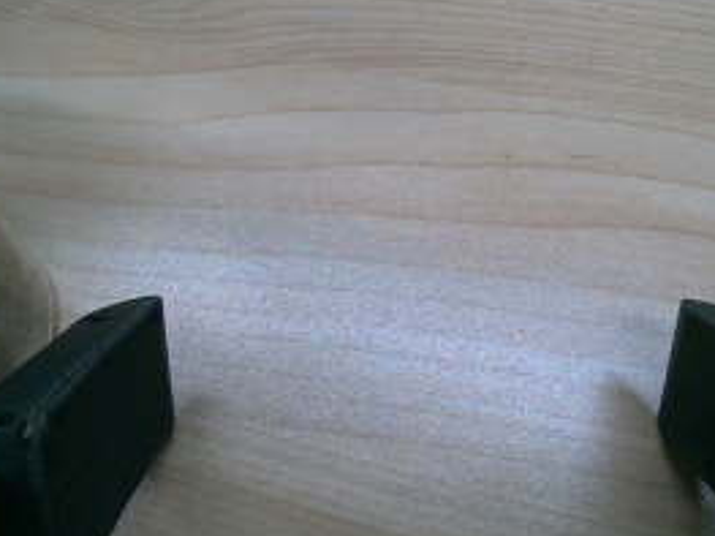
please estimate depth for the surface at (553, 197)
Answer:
12.3 cm
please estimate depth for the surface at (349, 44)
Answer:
14.7 cm
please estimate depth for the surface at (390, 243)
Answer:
11.8 cm
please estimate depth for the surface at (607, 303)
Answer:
11.1 cm
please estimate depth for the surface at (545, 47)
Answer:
14.5 cm
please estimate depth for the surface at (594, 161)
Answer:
12.8 cm
